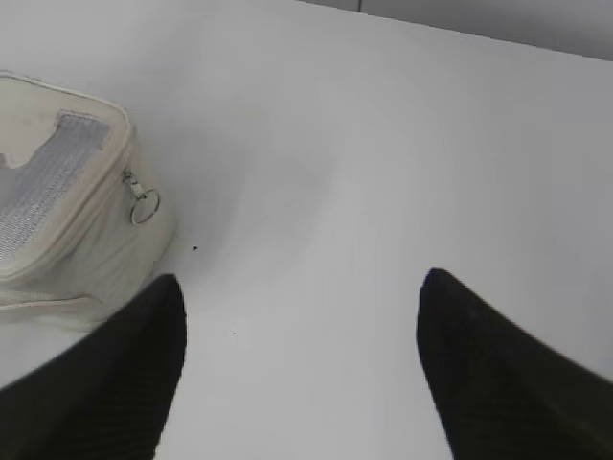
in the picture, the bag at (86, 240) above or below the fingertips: above
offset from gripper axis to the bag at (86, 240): 13.2 cm to the left; 6.3 cm down
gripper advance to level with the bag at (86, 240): 16.4 cm
